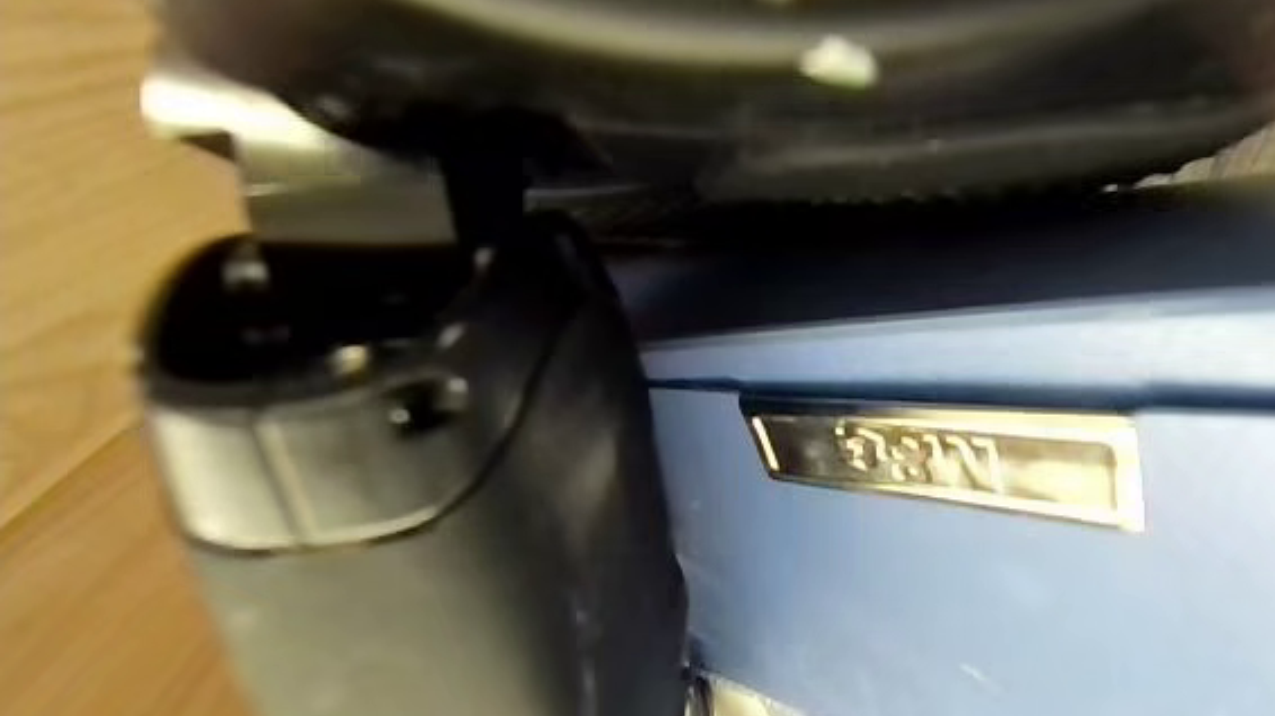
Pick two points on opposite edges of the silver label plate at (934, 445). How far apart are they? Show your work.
Real size ≈ 3.8 cm
Edge pixels: (749, 418), (1139, 475)
Apparent size = √((1139 − 749)² + (475 − 418)²) = 394 px
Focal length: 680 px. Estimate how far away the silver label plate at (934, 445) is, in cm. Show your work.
Depth = focal length × real size ÷ apparent size = 680 × 3.8 ÷ 394 = 6.6 cm
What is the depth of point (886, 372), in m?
0.066
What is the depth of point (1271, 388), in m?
0.051
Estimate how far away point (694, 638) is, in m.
0.100
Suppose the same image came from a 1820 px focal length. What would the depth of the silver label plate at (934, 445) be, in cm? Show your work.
Depth = focal length × real size ÷ apparent size = 1820 × 3.8 ÷ 394 = 17.6 cm
